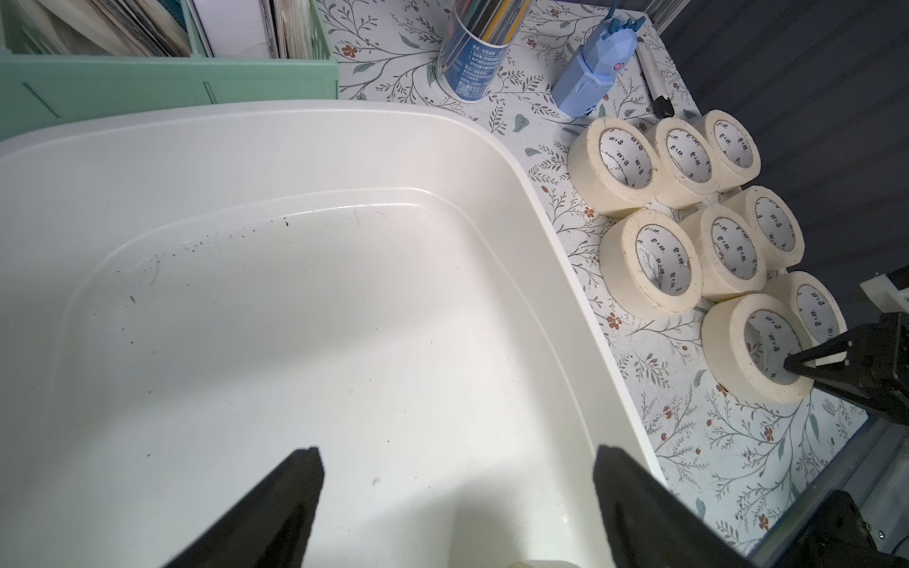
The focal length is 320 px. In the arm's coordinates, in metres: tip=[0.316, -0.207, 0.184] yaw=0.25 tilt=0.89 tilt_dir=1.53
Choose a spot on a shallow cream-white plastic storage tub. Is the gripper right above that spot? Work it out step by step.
Shallow cream-white plastic storage tub: at (279, 277)
Where the gripper would land: (382, 434)
Offset right in the image ≈ -0.088 m
Offset up in the image ≈ 0.108 m
Image right, in the arm's axes = (cos(yaw), sin(yaw)) = (cos(0.25), sin(0.25)) = (0.969, 0.247)
Image up, in the arm's axes = (-sin(yaw), cos(yaw)) = (-0.247, 0.969)
Move = offset right × image right + offset up × image up = -0.088 × (0.969, 0.247) + 0.108 × (-0.247, 0.969) = (-0.112, 0.083) m
New position = tip + move = (0.316, -0.207) + (-0.112, 0.083) = (0.204, -0.124) m
Length of the move = √((-0.112)² + 0.083²) = 0.139 m
Lined up (within 0.02 m)? 0.139 ≥ 0.02, so no
